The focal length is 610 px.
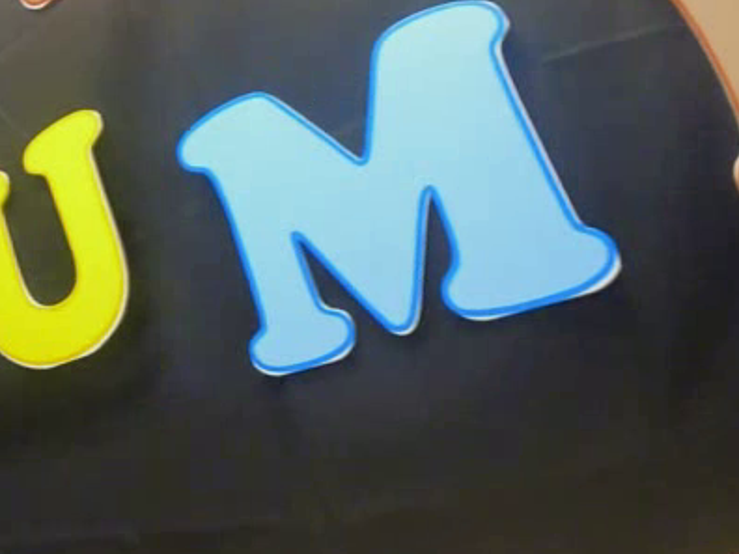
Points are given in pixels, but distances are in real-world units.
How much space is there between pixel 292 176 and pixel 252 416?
0.266 metres

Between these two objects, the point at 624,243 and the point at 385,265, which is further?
the point at 385,265

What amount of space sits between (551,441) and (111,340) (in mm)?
462

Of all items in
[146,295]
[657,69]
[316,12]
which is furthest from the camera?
[146,295]

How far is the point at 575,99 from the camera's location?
46.2cm

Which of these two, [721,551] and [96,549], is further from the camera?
[96,549]

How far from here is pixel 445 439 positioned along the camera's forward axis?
0.516 meters

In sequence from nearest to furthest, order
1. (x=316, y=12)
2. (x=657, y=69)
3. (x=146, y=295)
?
(x=657, y=69)
(x=316, y=12)
(x=146, y=295)

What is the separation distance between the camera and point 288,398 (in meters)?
0.552

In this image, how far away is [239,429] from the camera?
56.7cm

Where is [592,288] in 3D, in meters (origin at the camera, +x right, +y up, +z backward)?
(0.184, -0.005, -0.470)

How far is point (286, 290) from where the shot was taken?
54.6 centimetres

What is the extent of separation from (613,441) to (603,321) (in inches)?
4.67

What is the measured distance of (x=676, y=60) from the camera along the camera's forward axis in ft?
1.421

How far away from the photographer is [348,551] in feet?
1.796

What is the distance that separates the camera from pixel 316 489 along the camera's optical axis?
55.1 cm

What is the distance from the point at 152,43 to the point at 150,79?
0.157 feet

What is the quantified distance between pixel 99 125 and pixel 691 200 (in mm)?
582

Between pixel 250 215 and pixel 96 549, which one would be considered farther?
pixel 96 549

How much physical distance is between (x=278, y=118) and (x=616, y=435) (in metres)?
0.439

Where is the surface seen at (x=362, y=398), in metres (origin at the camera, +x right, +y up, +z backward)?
(-0.004, -0.124, -0.533)

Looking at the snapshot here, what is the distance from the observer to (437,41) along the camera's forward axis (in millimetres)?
489

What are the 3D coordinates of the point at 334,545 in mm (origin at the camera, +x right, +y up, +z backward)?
(-26, -307, -551)
